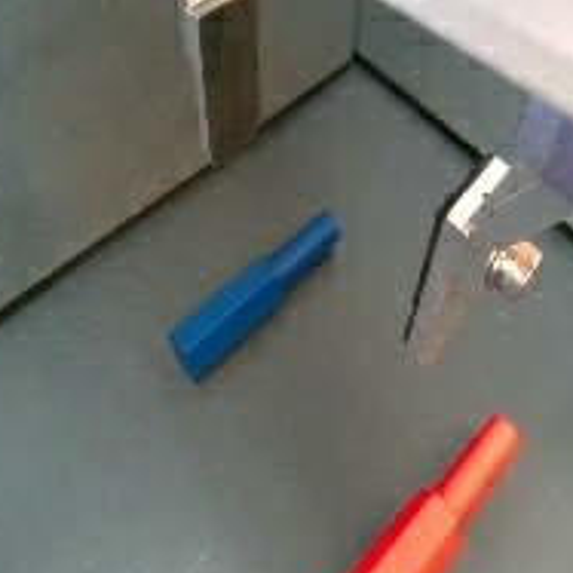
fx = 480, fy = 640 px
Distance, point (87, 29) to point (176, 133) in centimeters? 6.1cm.
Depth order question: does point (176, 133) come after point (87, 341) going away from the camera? Yep.
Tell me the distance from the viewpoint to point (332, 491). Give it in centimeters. 21.0cm.
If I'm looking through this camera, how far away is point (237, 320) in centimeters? 23.3cm.
